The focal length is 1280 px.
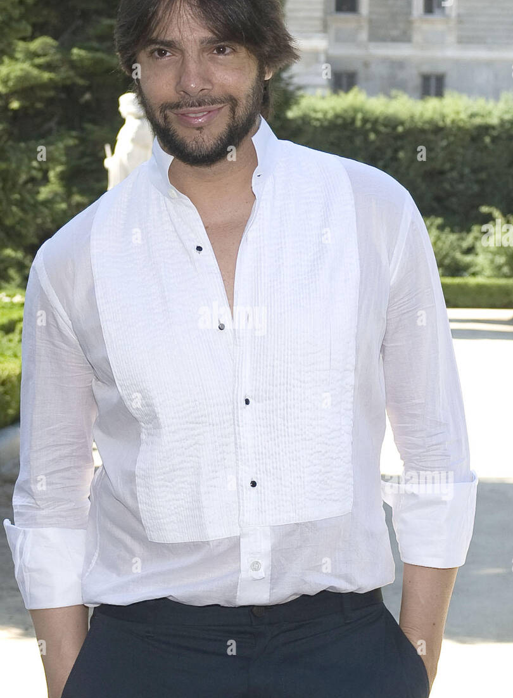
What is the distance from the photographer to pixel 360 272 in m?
1.94

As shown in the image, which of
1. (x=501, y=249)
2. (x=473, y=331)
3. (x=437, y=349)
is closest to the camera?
(x=437, y=349)

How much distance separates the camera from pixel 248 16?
6.64 ft

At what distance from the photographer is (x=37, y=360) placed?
6.84 ft

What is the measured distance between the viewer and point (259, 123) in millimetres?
2147

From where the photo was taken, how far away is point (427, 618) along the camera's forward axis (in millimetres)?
2017

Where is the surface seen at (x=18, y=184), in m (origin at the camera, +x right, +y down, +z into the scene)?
(-1.29, -0.89, 6.88)

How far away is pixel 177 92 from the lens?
204 cm

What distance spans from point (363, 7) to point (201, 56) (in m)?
41.6

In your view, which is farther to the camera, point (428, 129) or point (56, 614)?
point (428, 129)

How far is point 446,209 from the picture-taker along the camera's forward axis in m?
32.9

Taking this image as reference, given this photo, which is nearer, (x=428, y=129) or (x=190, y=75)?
(x=190, y=75)

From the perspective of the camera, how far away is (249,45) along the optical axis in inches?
81.0

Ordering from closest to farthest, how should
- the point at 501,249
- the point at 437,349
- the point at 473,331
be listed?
the point at 437,349
the point at 473,331
the point at 501,249

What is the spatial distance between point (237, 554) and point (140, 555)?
0.55ft

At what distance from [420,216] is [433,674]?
0.72 metres

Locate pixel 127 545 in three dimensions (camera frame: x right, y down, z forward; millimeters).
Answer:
(-201, 307, 1992)

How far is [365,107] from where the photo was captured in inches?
1278

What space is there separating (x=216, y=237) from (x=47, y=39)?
21.4 metres

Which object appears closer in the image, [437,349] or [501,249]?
[437,349]

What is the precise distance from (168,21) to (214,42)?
0.27 feet

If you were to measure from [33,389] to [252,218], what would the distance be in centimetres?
46

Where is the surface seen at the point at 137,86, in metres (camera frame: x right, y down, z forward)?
(-0.20, -0.45, 2.16)
